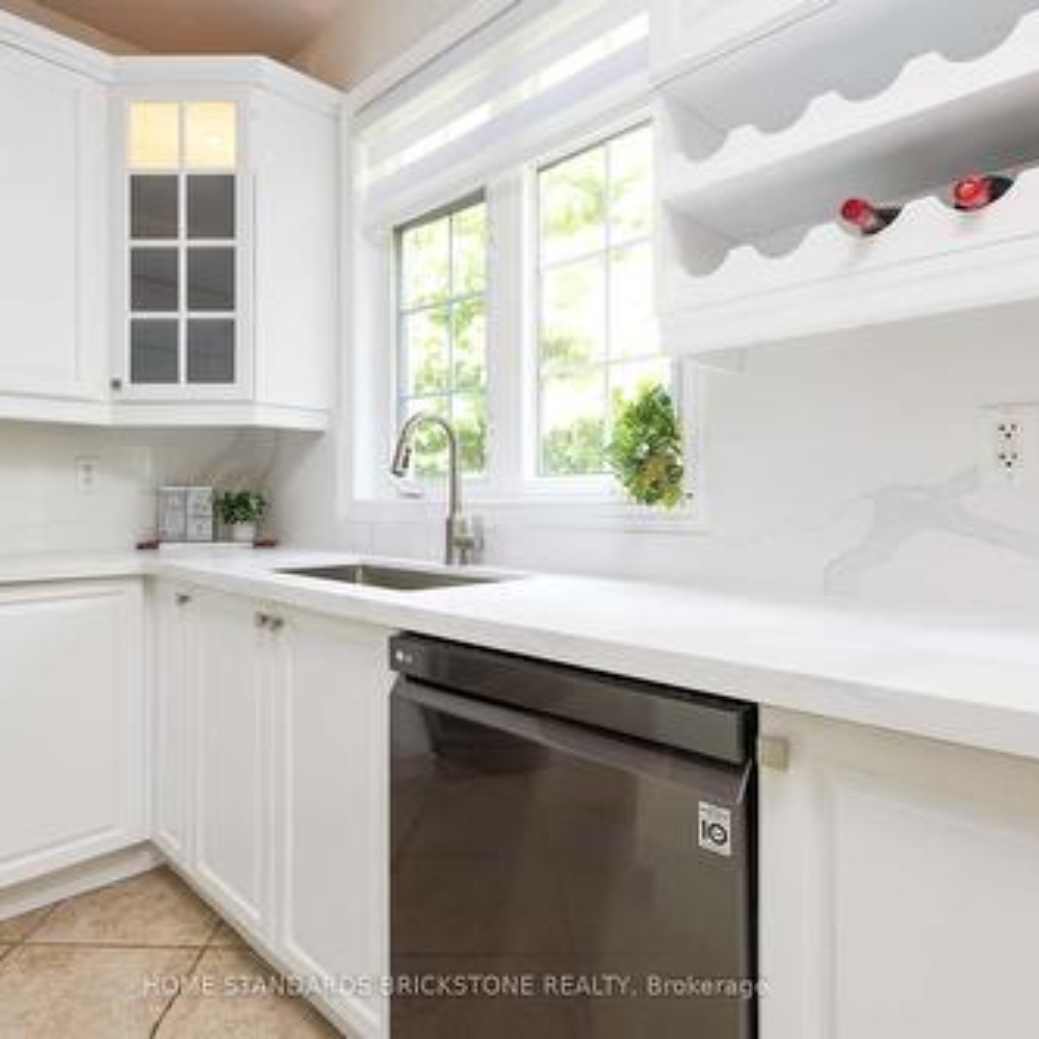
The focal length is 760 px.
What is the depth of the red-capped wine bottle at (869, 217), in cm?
99.9
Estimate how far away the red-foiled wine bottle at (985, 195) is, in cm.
90.3
